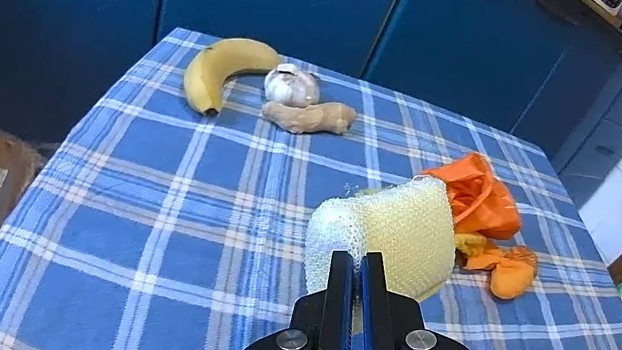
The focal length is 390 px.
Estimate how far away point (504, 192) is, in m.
0.294
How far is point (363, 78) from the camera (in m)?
0.724
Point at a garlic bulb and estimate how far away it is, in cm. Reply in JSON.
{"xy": [290, 85], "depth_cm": 35.8}
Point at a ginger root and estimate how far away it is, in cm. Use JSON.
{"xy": [332, 116], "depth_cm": 36.0}
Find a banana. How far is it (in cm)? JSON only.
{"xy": [230, 56], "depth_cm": 36.0}
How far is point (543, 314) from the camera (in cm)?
28.8
